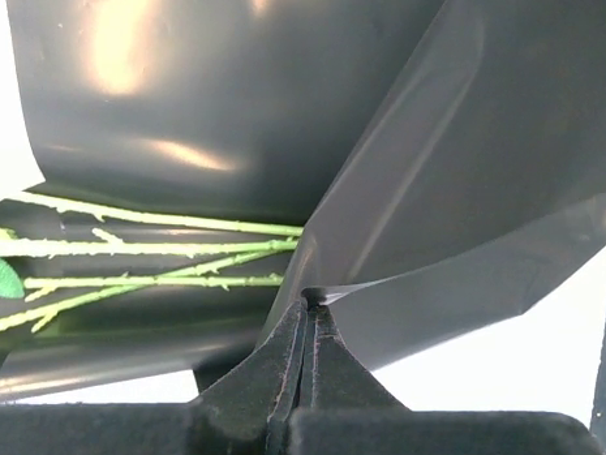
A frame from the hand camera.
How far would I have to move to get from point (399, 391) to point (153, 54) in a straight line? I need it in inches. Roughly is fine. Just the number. 10
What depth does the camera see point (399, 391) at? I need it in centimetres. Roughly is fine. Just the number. 34
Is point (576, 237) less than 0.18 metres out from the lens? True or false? False.
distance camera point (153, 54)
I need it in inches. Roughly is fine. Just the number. 10
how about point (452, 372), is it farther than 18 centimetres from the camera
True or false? True.
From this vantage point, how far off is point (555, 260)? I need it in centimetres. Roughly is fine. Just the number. 30
